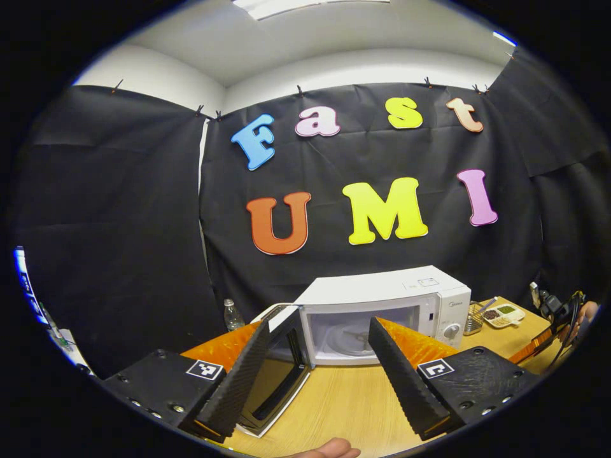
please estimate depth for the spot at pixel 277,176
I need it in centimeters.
88 cm

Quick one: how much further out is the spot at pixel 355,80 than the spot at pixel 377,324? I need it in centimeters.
71 cm

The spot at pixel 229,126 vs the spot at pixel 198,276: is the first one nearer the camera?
No

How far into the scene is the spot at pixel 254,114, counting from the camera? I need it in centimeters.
93 cm

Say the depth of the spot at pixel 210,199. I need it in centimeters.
92 cm

